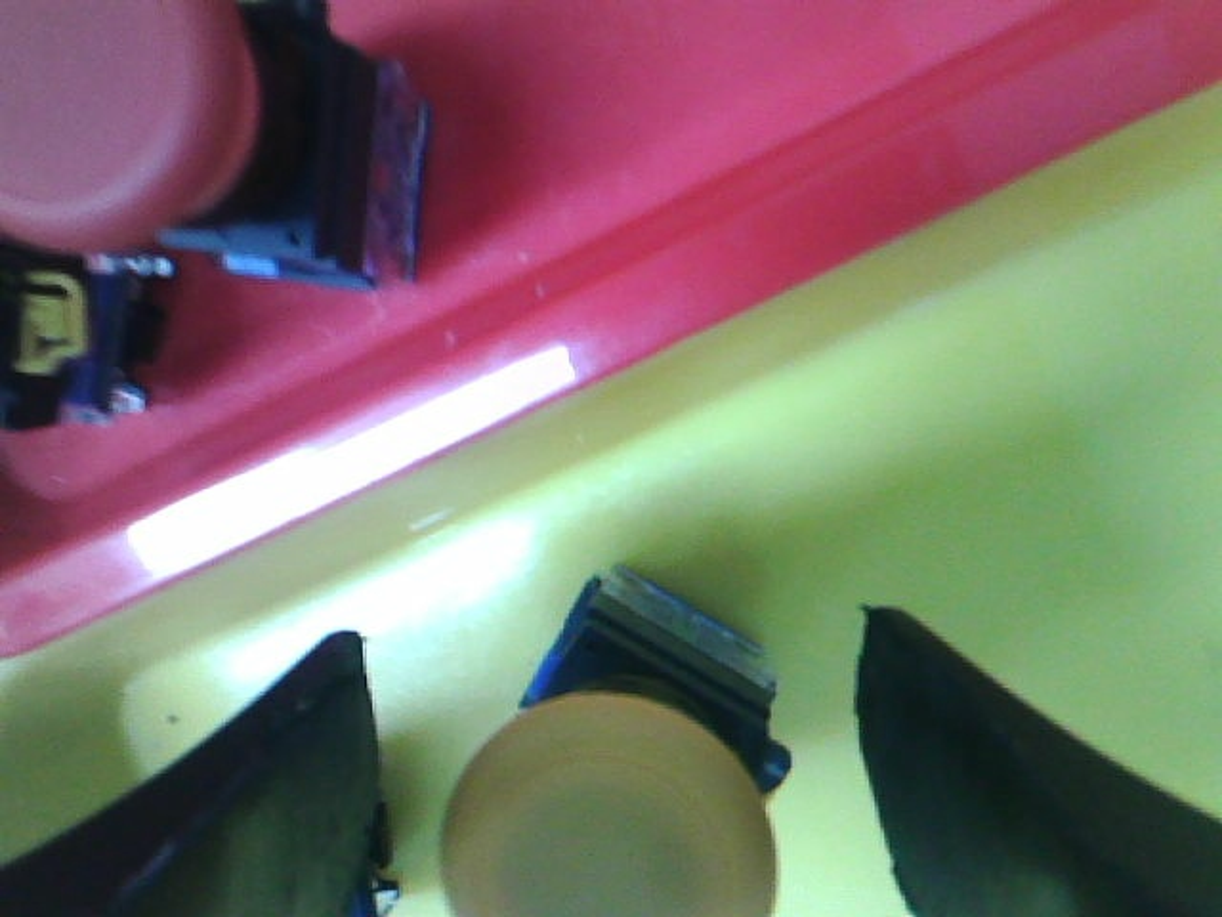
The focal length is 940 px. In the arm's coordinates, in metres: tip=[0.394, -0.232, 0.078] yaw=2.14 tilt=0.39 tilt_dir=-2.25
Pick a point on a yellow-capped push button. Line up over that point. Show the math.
Yellow-capped push button: pixel (615, 851)
Going straight down, the gripper lands at: (628, 694)
Offset right in the picture ~ 0.001 m
Offset up in the picture ~ -0.012 m
Picture right, in the arm's axes = (cos(yaw), sin(yaw)) = (cos(2.14), sin(2.14)) = (-0.539, 0.842)
Picture up, in the arm's axes = (-sin(yaw), cos(yaw)) = (-0.842, -0.539)
Move = offset right * picture right + offset up * picture up = 0.001 * (-0.539, 0.842) + (-0.012) * (-0.842, -0.539) = (0.010, 0.007) m
New position = tip + move = (0.394, -0.232) + (0.010, 0.007) = (0.404, -0.225) m
Length of the move = sqrt(0.010**2 + 0.007**2) = 0.012 m
Already lined up (within 0.02 m)? 0.012 < 0.02, so yes
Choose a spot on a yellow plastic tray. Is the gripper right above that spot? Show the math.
Yellow plastic tray: pixel (995, 423)
Going straight down, the gripper lands at: (628, 694)
Offset right in the picture ~ 0.059 m
Offset up in the picture ~ 0.033 m
Picture right, in the arm's axes = (cos(yaw), sin(yaw)) = (cos(2.14), sin(2.14)) = (-0.539, 0.842)
Picture up, in the arm's axes = (-sin(yaw), cos(yaw)) = (-0.842, -0.539)
Move = offset right * picture right + offset up * picture up = 0.059 * (-0.539, 0.842) + 0.033 * (-0.842, -0.539) = (-0.060, 0.032) m
New position = tip + move = (0.394, -0.232) + (-0.060, 0.032) = (0.334, -0.200) m
Length of the move = sqrt((-0.060)**2 + 0.032**2) = 0.068 m
Lined up (within 0.02 m)? 0.068 >= 0.02, so no
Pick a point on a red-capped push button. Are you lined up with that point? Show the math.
Red-capped push button: pixel (113, 106)
Going straight down, the gripper lands at: (628, 694)
Offset right in the picture ~ -0.050 m
Offset up in the picture ~ 0.067 m
Picture right, in the arm's axes = (cos(yaw), sin(yaw)) = (cos(2.14), sin(2.14)) = (-0.539, 0.842)
Picture up, in the arm's axes = (-sin(yaw), cos(yaw)) = (-0.842, -0.539)
Move = offset right * picture right + offset up * picture up = -0.050 * (-0.539, 0.842) + 0.067 * (-0.842, -0.539) = (-0.029, -0.078) m
New position = tip + move = (0.394, -0.232) + (-0.029, -0.078) = (0.365, -0.310) m
Length of the move = sqrt((-0.029)**2 + (-0.078)**2) = 0.083 m
Lined up (within 0.02 m)? 0.083 >= 0.02, so no
